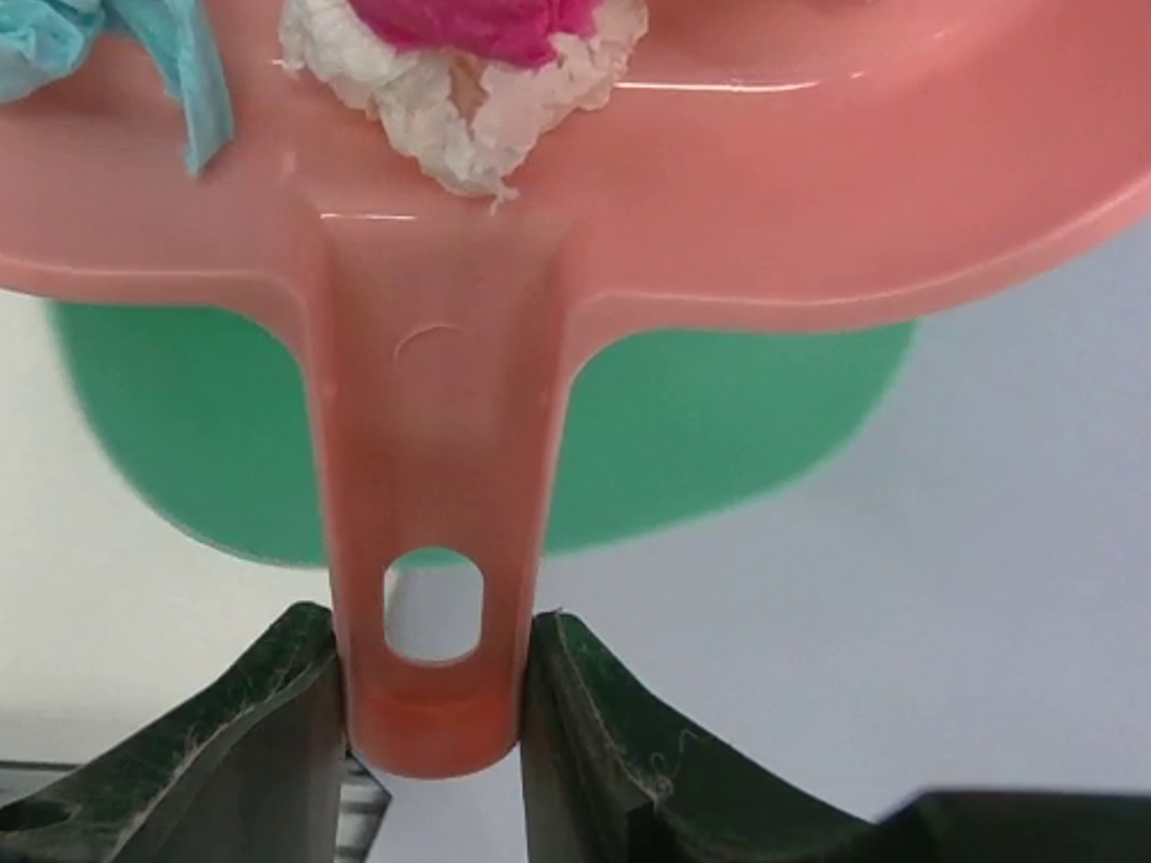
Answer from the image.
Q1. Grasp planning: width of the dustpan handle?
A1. About 2.6 cm.

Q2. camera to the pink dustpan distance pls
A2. About 10.4 cm.

